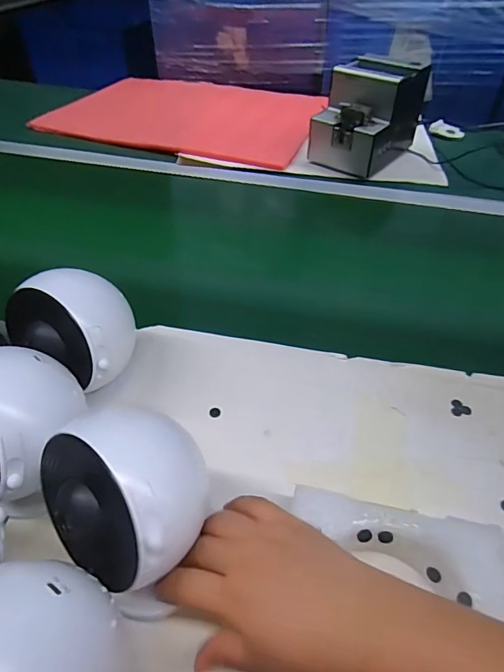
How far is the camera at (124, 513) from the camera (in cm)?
28.1
